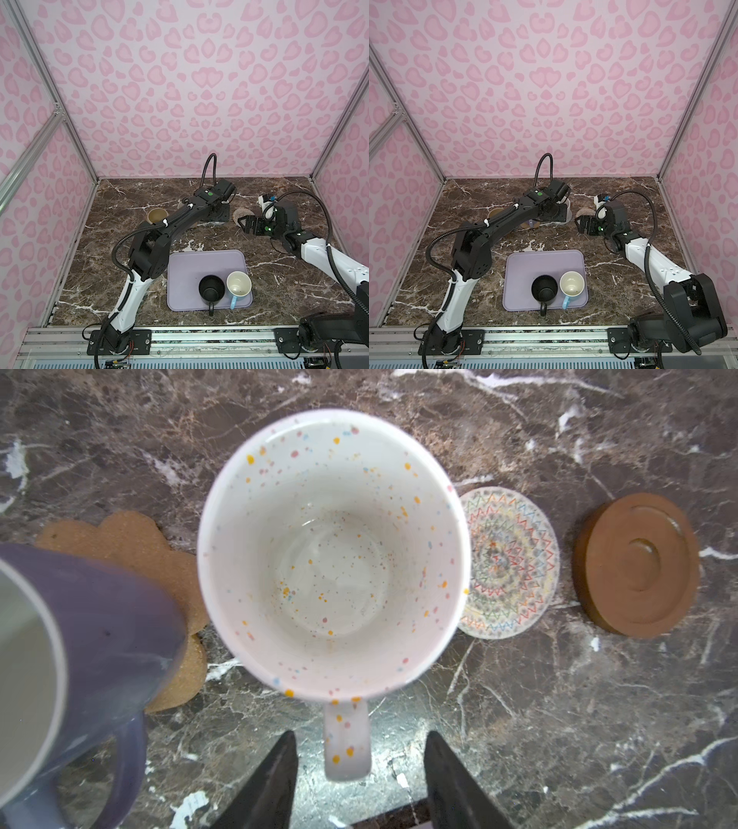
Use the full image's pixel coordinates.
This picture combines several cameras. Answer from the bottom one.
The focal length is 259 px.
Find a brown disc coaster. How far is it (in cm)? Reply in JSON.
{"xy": [639, 564], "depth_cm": 20.9}
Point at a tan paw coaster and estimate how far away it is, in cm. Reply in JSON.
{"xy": [131, 544], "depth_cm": 16.1}
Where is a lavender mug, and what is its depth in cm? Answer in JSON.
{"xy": [92, 647], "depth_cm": 9.2}
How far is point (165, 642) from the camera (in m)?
0.14
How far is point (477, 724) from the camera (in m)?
0.20
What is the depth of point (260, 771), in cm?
7.4
